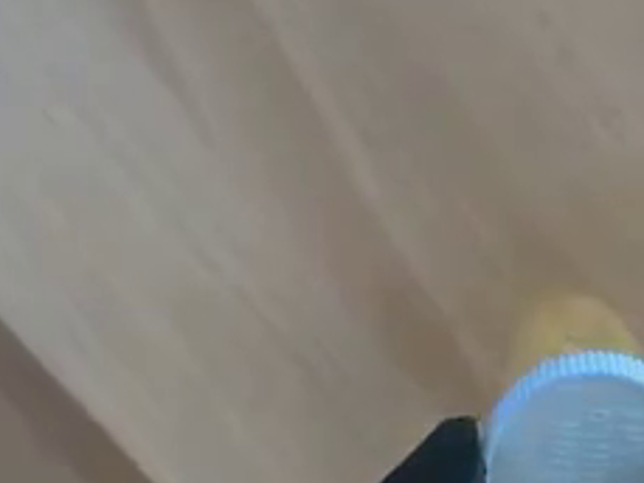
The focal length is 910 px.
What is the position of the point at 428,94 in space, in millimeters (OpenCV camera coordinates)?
(20, -27, 166)

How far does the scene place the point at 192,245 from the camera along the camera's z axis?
17.0 cm

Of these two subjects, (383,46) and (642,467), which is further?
(383,46)

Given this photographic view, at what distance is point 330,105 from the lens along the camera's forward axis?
0.167 meters

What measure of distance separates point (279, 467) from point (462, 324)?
0.043m

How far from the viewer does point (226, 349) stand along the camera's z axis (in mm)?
171

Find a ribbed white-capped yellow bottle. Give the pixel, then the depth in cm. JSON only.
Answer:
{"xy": [589, 461], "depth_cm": 9.4}

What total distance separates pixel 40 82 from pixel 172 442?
0.219 ft

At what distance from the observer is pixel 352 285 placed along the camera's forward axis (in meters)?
0.169

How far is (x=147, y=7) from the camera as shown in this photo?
16.9cm

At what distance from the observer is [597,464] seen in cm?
9.3

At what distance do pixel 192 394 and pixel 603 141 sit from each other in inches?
3.47

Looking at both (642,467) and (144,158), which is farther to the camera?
(144,158)

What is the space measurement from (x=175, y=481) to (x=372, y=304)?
4.8 cm

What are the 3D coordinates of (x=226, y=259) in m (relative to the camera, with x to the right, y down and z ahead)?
(-0.016, 0.003, 0.170)

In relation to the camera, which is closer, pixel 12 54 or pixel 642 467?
pixel 642 467

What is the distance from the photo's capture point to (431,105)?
16.6 cm

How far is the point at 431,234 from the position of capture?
167mm
